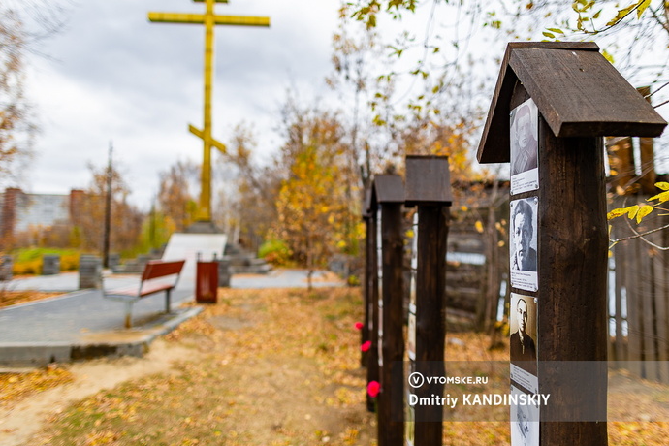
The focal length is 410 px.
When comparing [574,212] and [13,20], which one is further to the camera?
[13,20]

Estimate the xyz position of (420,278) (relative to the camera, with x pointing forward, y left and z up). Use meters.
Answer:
(2.57, -0.55, -0.35)

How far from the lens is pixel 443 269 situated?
8.50ft

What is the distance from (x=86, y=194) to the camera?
22.0 meters

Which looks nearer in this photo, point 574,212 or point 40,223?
point 574,212

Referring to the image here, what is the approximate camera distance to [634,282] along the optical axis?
4.80 m

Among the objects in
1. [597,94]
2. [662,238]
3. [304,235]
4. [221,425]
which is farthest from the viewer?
[304,235]

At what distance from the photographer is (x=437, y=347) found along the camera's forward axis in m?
2.56

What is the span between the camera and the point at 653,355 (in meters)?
4.53

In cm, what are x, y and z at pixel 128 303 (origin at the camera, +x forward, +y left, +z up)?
(579, 288, -113)

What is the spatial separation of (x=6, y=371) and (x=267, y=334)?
11.9ft

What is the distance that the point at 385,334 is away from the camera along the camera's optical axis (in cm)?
332

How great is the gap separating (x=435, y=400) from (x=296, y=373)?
10.2 ft

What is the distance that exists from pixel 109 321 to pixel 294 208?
5.37 metres

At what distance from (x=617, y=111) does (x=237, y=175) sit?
2781 cm

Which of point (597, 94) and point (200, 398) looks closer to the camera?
point (597, 94)

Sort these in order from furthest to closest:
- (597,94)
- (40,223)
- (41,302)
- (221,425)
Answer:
1. (40,223)
2. (41,302)
3. (221,425)
4. (597,94)

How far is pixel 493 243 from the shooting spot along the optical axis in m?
6.47

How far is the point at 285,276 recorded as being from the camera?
15.8m

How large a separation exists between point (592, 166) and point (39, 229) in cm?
2156

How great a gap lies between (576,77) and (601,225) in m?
0.46

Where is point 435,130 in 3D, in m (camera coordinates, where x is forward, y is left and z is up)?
(7.45, -1.87, 1.70)

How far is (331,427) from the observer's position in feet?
12.8
